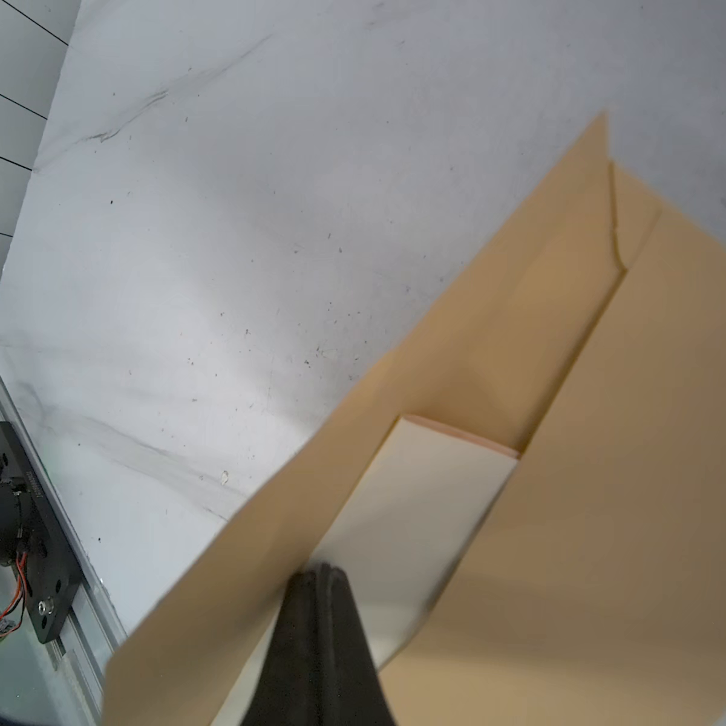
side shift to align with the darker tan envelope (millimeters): right 112
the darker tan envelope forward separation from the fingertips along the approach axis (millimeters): 29
